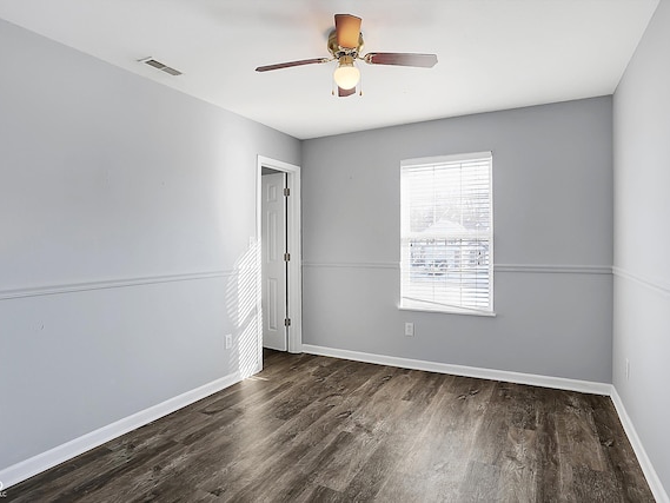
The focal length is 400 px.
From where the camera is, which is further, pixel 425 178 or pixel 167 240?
pixel 425 178

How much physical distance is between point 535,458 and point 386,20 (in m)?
2.67

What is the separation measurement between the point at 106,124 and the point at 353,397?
2760 millimetres

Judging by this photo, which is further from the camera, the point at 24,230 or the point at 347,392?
the point at 347,392

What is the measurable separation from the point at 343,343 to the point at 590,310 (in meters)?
2.45

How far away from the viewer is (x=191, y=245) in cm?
337

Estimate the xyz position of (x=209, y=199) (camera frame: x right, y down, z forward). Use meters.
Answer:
(-1.10, -0.45, 3.55)

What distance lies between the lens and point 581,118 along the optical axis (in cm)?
338

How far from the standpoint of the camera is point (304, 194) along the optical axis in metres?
4.75

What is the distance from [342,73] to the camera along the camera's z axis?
2.24m

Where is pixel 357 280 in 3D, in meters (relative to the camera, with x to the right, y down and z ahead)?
(0.25, 0.33, 4.46)

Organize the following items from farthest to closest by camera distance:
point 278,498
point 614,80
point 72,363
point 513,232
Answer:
point 513,232 > point 614,80 > point 72,363 > point 278,498

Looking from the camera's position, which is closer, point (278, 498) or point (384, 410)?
point (278, 498)

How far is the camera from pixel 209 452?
252cm

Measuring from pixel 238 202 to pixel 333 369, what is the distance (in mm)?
1942

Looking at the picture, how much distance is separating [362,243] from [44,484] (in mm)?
3186

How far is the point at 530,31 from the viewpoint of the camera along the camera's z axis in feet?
7.55

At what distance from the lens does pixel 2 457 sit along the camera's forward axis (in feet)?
7.23

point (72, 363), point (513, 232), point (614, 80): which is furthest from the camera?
point (513, 232)

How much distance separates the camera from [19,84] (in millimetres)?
2301

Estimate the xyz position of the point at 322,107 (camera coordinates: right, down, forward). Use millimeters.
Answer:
(-115, -1296, 3635)

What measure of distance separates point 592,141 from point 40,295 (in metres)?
4.16

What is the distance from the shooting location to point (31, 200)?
234 cm
